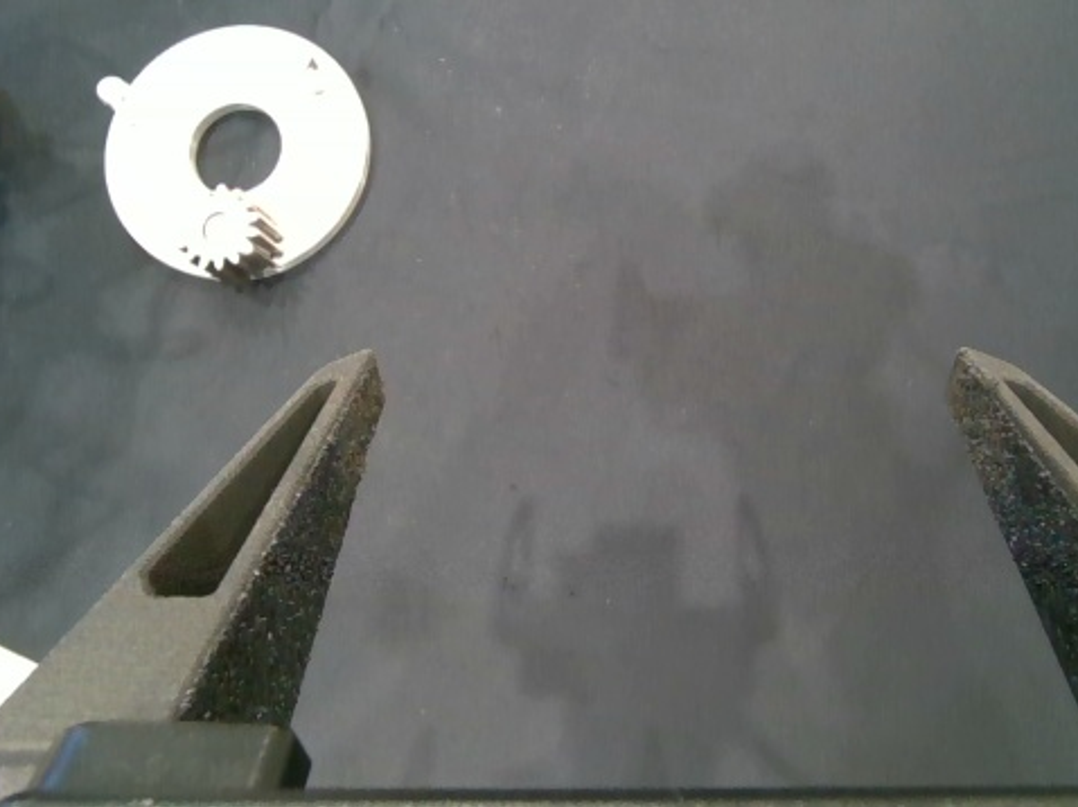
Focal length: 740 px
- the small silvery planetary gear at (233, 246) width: 3.8 cm
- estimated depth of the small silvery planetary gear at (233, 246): 34.8 cm
